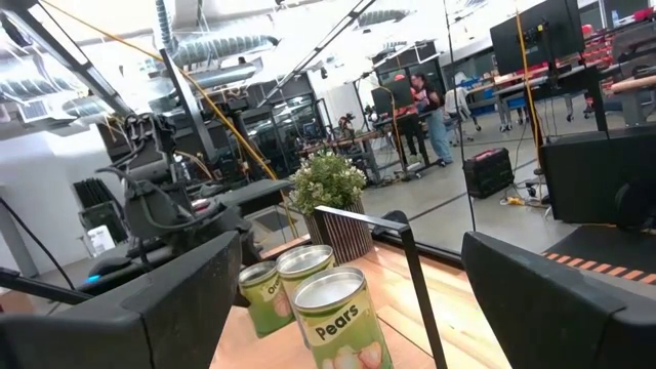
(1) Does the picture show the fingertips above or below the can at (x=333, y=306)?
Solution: Above.
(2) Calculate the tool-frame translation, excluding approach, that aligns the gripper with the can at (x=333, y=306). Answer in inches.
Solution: 0.1 in left, 5.0 in down.
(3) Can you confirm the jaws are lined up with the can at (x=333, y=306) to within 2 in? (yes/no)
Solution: No.
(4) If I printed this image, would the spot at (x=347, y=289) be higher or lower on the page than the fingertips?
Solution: Lower.
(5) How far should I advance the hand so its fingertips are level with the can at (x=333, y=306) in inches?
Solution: About 4.7 in.
